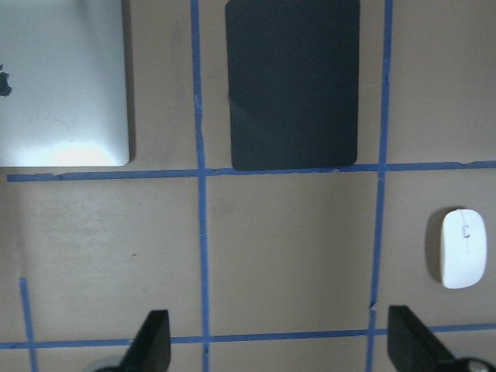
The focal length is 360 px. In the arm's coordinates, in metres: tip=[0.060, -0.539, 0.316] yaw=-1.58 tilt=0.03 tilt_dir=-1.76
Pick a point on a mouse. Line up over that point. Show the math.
Mouse: at (463, 240)
Spot straight below the gripper: (251, 201)
Gap right in the picture ≈ 0.281 m
Gap up in the picture ≈ -0.059 m
Picture right, in the arm's axes = (cos(yaw), sin(yaw)) = (cos(-1.58), sin(-1.58)) = (-0.009, -1.000)
Picture up, in the arm's axes = (-sin(yaw), cos(yaw)) = (1.000, -0.009)
Move = gap right × picture right + gap up × picture up = 0.281 × (-0.009, -1.000) + (-0.059) × (1.000, -0.009) = (-0.062, -0.280) m
Goal = tip + move = (0.060, -0.539) + (-0.062, -0.280) = (-0.002, -0.819) m
Distance to move = √((-0.062)² + (-0.280)²) = 0.287 m
Already lined up (within 0.02 m)? 0.287 ≥ 0.02, so no
